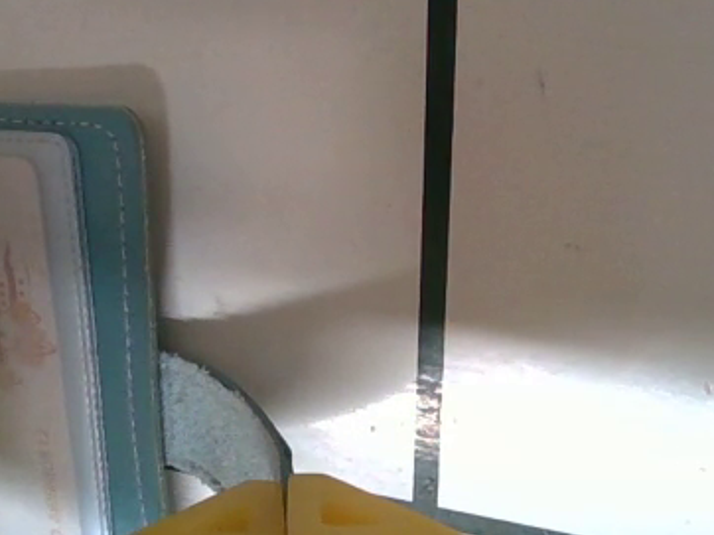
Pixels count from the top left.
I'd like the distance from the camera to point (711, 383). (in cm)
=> 11.2 centimetres
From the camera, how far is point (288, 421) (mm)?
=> 133 millimetres
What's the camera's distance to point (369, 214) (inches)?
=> 4.6 inches
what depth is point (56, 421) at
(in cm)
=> 13.5 centimetres
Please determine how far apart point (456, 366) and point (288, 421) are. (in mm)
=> 31 millimetres
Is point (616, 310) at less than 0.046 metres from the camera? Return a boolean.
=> False
